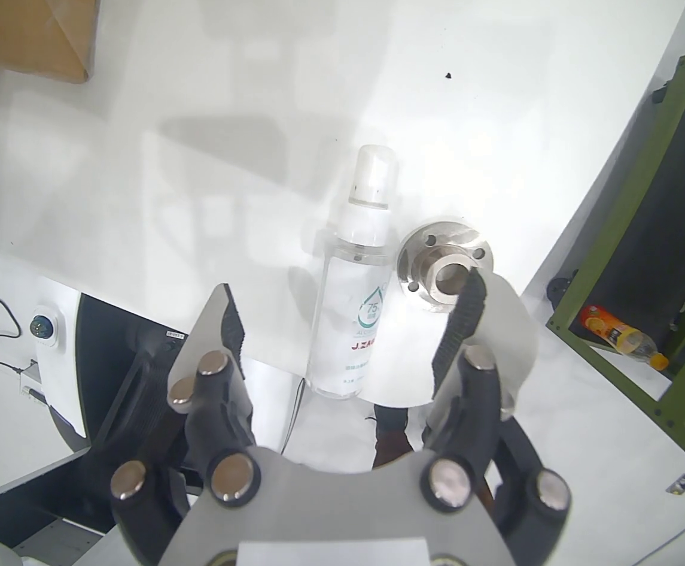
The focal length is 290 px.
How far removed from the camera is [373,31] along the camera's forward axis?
13.9cm

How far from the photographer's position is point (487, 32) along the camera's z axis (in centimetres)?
13.3

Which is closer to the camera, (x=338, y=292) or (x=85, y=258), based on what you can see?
(x=338, y=292)

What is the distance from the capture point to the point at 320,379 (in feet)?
0.575

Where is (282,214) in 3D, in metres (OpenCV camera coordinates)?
(-0.039, -0.041, 0.177)

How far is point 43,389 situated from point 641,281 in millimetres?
1455

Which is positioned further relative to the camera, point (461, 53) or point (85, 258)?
point (85, 258)

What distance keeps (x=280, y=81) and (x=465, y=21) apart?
98mm

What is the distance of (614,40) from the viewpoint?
0.127 metres

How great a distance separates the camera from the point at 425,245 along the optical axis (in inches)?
6.63

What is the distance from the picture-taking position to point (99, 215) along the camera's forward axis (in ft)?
0.610

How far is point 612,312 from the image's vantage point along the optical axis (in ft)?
2.249

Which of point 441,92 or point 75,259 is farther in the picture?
point 75,259

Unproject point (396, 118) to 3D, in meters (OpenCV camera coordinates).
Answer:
(0.028, -0.088, 0.152)

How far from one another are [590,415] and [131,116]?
1.406 m

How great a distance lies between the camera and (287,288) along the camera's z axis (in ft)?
0.634

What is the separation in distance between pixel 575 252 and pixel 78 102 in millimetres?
1006

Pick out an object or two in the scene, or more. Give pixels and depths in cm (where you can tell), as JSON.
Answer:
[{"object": "green metal rack", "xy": [635, 267], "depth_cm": 64.2}, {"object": "orange drink bottle", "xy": [625, 336], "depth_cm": 59.4}, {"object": "metal flange", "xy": [445, 267], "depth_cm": 16.3}, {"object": "clear spray bottle", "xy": [356, 289]}]
